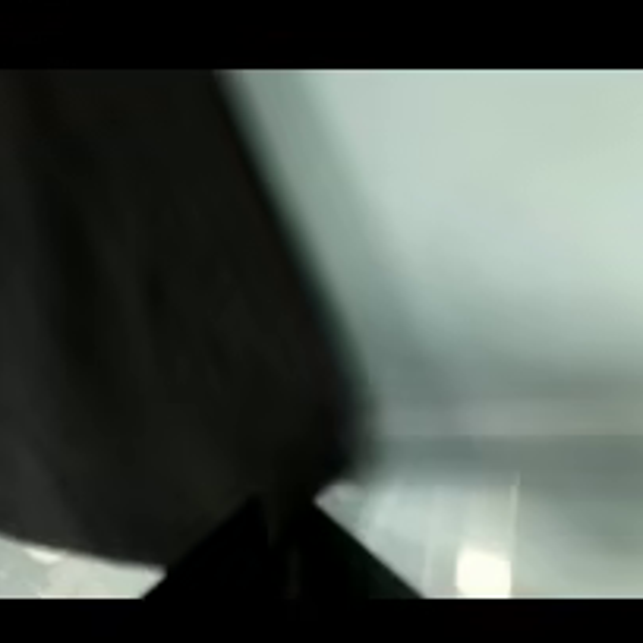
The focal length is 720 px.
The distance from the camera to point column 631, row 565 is 14.5 cm.
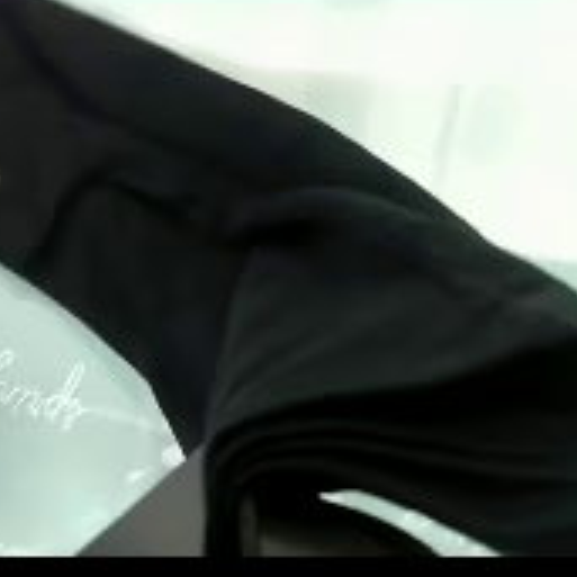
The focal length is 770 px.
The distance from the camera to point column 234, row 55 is 46.1 cm.
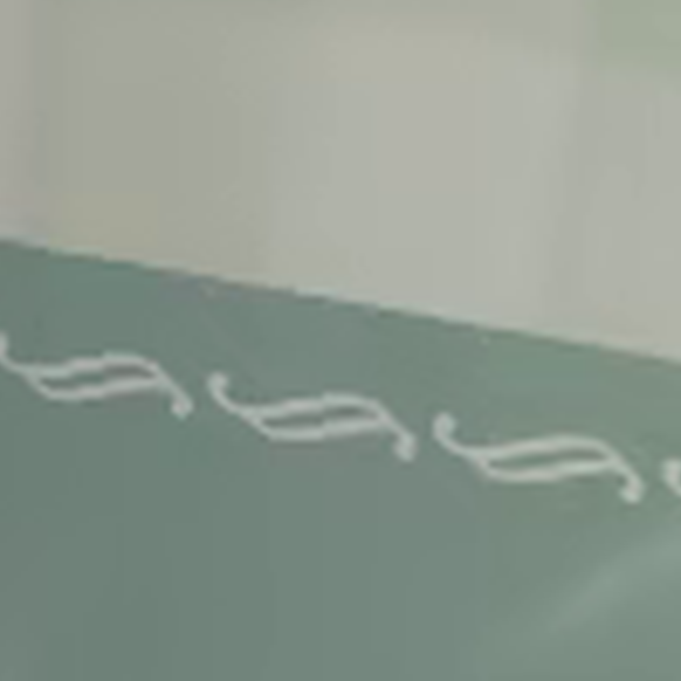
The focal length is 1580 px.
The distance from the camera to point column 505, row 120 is 24.9 cm.
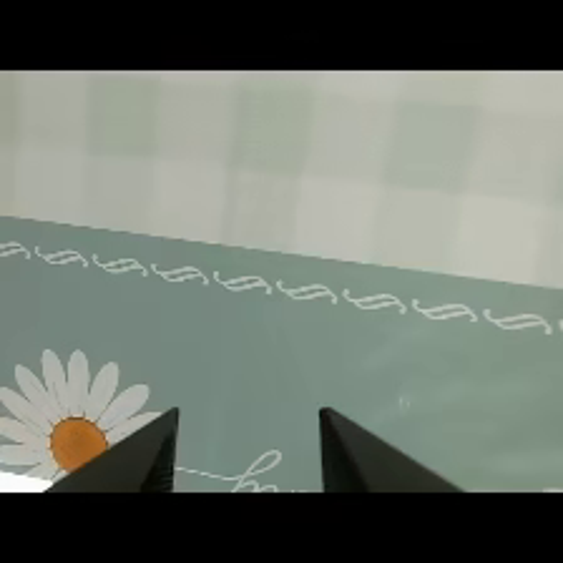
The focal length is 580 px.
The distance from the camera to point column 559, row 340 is 30.0 cm.
